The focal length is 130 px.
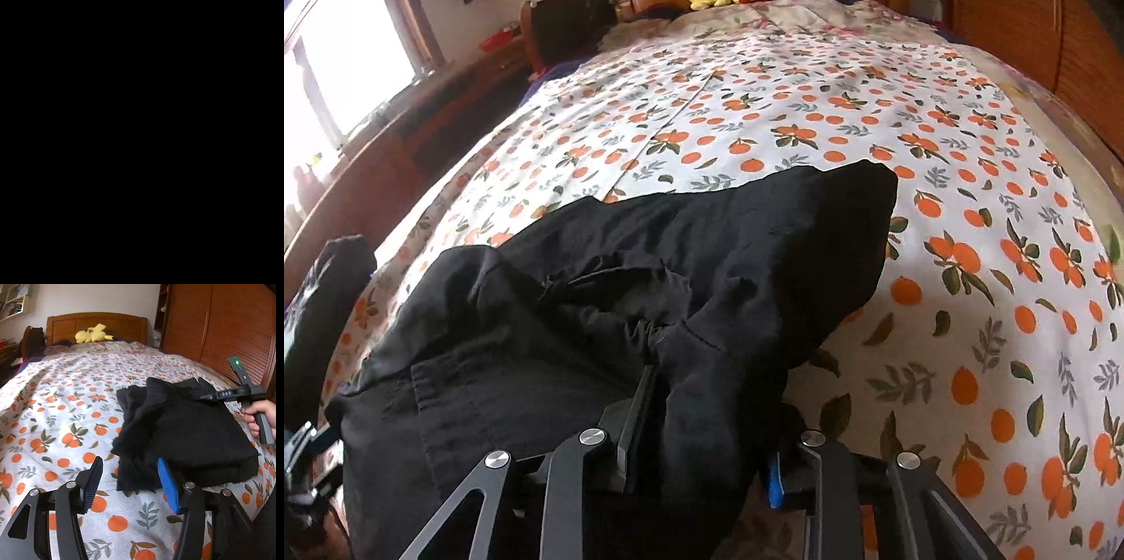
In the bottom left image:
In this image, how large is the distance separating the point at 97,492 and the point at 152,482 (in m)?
0.07

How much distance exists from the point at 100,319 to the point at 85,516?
6.663ft

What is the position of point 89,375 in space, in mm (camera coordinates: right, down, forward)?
(-196, -193, 487)

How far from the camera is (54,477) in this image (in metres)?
0.14

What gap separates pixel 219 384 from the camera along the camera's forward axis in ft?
2.07

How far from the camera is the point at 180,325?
47.38 inches

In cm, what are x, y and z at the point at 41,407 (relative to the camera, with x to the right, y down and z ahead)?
(-24.5, -4.0, 26.5)

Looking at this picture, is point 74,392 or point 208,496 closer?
point 208,496

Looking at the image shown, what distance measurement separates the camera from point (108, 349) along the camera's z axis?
1256mm

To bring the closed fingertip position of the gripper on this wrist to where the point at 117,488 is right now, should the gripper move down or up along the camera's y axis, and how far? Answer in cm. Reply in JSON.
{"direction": "down", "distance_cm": 4.2}

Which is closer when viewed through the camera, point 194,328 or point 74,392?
point 74,392

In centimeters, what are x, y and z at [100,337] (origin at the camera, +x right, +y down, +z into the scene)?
(-45.3, -104.7, 132.7)

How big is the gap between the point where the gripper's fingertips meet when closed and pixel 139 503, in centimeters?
5.7

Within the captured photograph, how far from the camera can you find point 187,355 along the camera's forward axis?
124.8cm

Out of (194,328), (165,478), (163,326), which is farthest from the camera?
(163,326)

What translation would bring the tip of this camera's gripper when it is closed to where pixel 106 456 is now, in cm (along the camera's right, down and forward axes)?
(-4.0, 1.3, 6.3)

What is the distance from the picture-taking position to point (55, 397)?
31.1cm

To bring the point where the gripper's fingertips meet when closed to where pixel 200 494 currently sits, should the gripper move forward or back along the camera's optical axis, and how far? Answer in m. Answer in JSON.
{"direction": "back", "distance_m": 0.066}

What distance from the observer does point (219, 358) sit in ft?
2.90

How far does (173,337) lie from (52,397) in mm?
1625

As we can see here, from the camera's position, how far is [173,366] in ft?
2.76

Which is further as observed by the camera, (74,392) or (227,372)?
(227,372)

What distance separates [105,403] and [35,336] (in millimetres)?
1310

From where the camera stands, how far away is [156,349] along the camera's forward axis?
4.877 ft

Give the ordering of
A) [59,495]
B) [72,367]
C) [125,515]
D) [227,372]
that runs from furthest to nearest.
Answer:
[227,372], [72,367], [125,515], [59,495]

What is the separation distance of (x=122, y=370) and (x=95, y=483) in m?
0.58

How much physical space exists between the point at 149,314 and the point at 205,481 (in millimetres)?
2348
